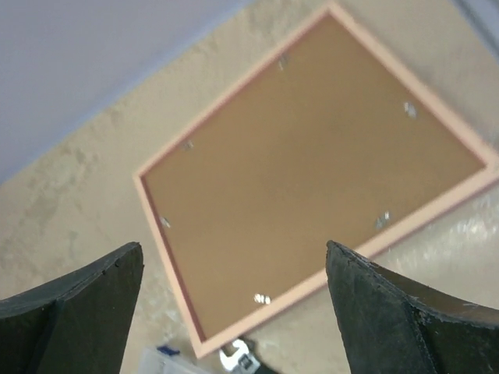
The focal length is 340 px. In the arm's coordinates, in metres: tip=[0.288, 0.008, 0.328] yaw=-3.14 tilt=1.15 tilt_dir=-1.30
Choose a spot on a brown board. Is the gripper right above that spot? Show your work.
Brown board: pixel (315, 160)
Where the gripper would land: (364, 272)
Gap right in the picture ≈ -0.050 m
Gap up in the picture ≈ 0.149 m
Picture right, in the arm's axes = (cos(yaw), sin(yaw)) = (cos(-3.14), sin(-3.14)) = (-1.000, -0.002)
Picture up, in the arm's axes = (-sin(yaw), cos(yaw)) = (0.002, -1.000)
Move = gap right * picture right + gap up * picture up = -0.050 * (-1.000, -0.002) + 0.149 * (0.002, -1.000) = (0.050, -0.149) m
Target = tip + move = (0.288, 0.008) + (0.050, -0.149) = (0.338, -0.141) m
Length of the move = sqrt(0.050^2 + (-0.149)^2) = 0.157 m
Lined up (within 0.02 m)? 0.157 >= 0.02, so no
